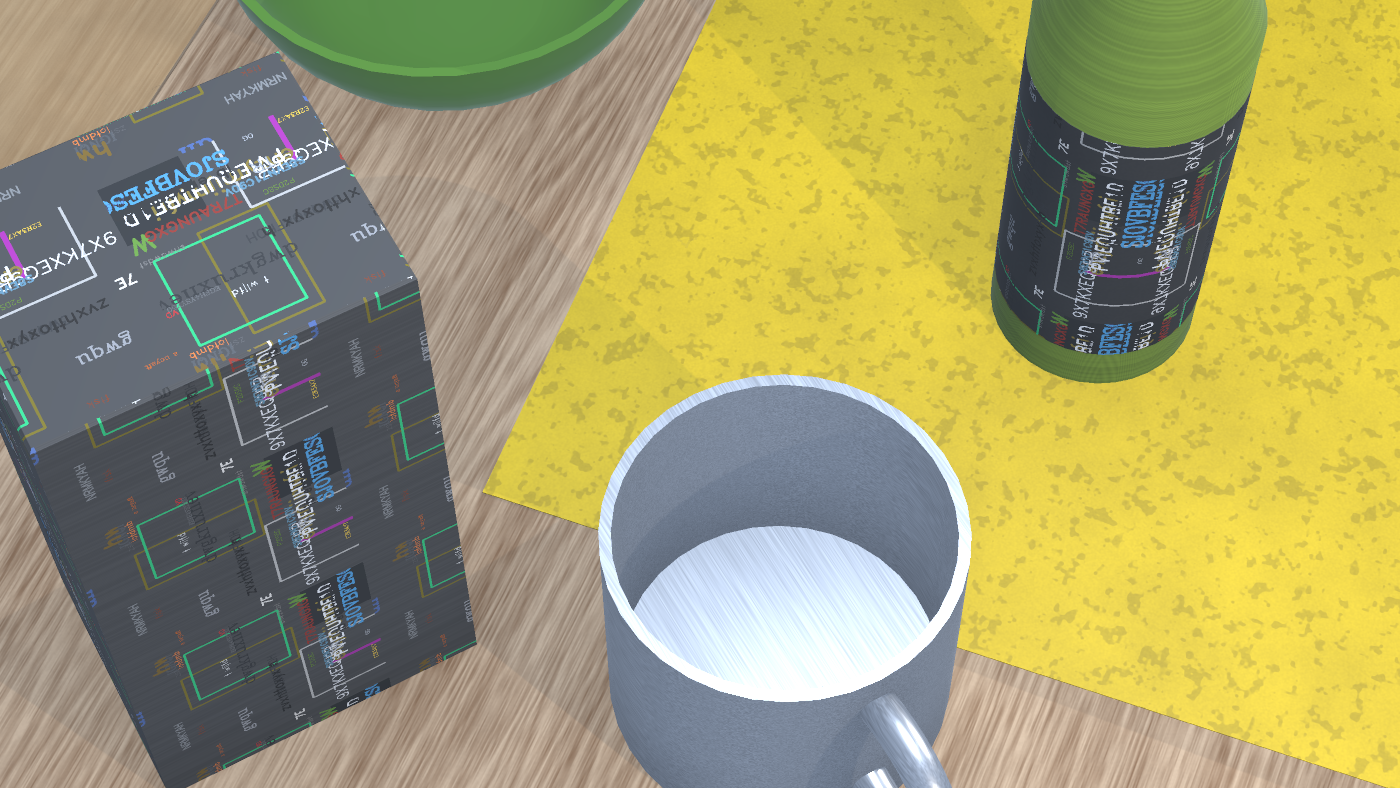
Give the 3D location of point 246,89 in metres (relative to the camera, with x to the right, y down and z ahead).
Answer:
(-0.100, -0.067, 0.628)

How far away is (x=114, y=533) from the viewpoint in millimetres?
618

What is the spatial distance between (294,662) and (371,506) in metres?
0.06

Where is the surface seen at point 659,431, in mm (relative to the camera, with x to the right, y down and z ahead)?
(-10, 9, 695)

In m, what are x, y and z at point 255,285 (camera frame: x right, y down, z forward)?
(-0.094, -0.023, 0.600)

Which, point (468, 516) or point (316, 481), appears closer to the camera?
point (316, 481)

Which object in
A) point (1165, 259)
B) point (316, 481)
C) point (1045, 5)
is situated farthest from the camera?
point (1165, 259)

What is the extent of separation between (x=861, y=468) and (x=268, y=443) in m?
0.17

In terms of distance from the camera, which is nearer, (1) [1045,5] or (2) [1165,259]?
(1) [1045,5]

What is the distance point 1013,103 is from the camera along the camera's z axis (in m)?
0.84

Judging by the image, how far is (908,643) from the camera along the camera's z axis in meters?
0.74

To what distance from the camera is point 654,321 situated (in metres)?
0.80

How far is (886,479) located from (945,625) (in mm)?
63

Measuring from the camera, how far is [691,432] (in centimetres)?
70.8

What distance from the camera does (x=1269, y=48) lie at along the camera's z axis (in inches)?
33.54

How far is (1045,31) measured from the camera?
0.69 meters

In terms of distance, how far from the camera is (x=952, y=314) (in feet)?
2.63

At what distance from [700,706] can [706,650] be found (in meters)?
0.07

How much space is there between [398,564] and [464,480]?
8.5cm

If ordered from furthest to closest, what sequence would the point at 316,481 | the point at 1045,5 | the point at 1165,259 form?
the point at 1165,259
the point at 1045,5
the point at 316,481

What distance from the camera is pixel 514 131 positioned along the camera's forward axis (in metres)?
0.84

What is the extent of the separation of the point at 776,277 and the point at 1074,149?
12.8 cm

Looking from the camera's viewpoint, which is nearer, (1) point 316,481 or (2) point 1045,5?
(1) point 316,481
